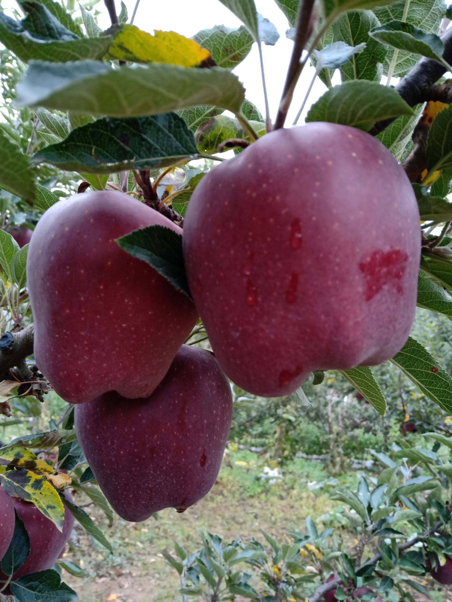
Input: Please compare the yellow leaf at (157, 47) and the green leaf at (127, 88) and say which is nearer to the camera. Reply in plain English.
Output: The green leaf is closer.
Input: Before the grasp: does the apple on tree at (304, 257) fit within a 1.7 inches grip aperture? (Y/N)
Output: N
Input: At what distance from the camera does the apple on tree at (304, 257) appear? Reply in plain English.
Output: The camera is 8.4 inches from the apple on tree at (304, 257).
